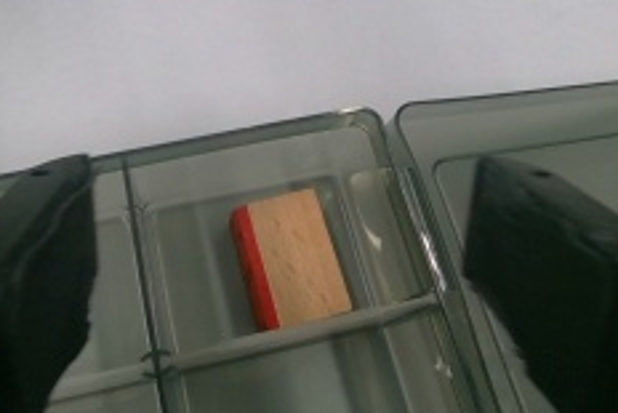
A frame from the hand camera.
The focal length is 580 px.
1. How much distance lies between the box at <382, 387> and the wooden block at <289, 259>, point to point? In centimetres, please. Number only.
4.5
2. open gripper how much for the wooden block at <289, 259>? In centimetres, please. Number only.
2.5
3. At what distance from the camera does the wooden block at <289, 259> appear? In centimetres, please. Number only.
15.6
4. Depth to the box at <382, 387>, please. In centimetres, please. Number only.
15.9
